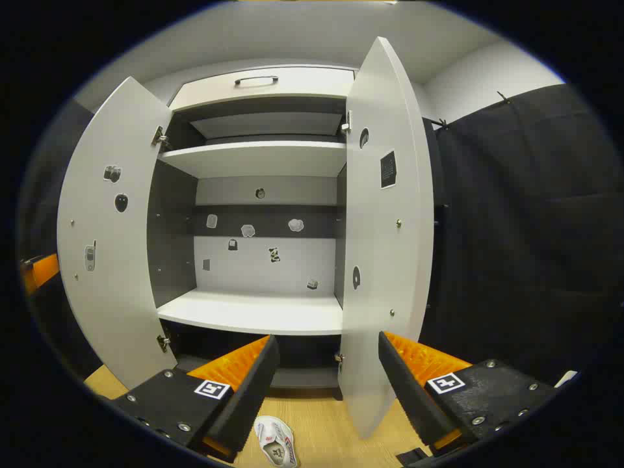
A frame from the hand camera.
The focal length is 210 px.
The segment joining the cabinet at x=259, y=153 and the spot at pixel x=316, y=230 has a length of 0.322 m.
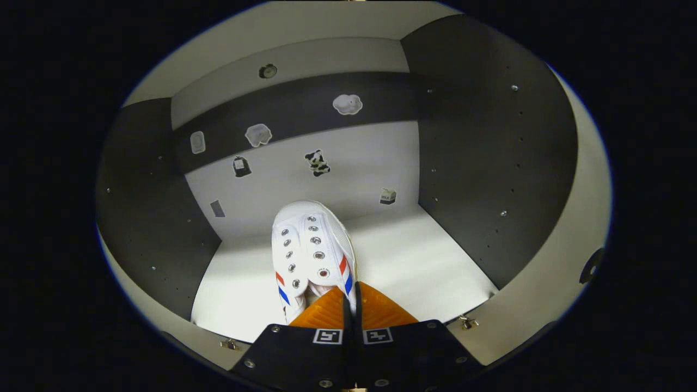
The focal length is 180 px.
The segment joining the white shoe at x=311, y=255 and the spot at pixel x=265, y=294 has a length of 0.188 m.
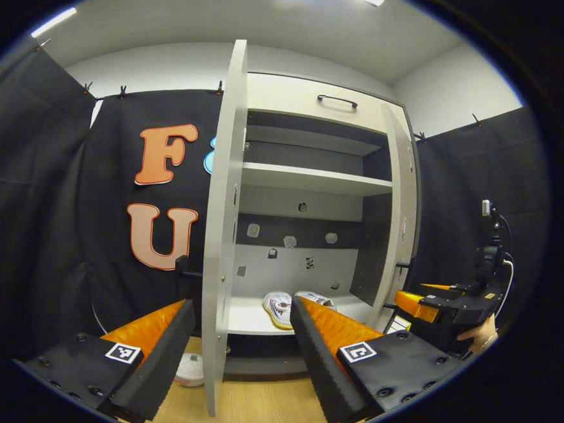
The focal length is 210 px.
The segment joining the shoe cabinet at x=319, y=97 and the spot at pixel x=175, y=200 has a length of 0.707 m.
